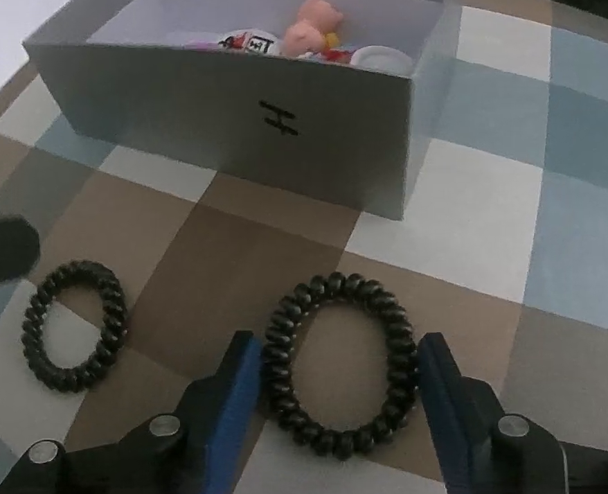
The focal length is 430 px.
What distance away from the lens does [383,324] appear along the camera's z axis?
0.432 feet

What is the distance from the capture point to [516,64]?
0.19m

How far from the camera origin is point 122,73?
0.14 metres

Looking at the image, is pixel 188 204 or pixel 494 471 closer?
pixel 494 471

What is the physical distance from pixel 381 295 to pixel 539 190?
3.13 inches

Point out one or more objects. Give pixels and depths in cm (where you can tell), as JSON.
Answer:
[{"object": "grey box", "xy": [226, 104], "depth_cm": 13.6}, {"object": "black coil hair tie", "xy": [338, 364]}, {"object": "checked counter", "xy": [593, 236], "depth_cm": 13.5}]

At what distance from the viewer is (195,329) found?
0.463ft

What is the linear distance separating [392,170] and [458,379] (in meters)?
0.07

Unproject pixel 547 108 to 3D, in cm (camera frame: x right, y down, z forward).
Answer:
(11.4, -6.5, 17.0)

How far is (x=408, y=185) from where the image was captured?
141 millimetres

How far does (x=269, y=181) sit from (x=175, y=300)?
0.06 m

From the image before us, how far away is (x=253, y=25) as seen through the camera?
216mm

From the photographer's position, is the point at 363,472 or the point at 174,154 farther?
the point at 174,154

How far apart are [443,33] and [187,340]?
0.439ft

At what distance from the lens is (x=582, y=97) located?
17.1cm

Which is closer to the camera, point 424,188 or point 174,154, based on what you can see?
point 424,188

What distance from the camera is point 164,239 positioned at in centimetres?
16.2

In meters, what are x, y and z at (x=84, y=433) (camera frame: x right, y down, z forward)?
(-0.078, 0.065, 0.126)
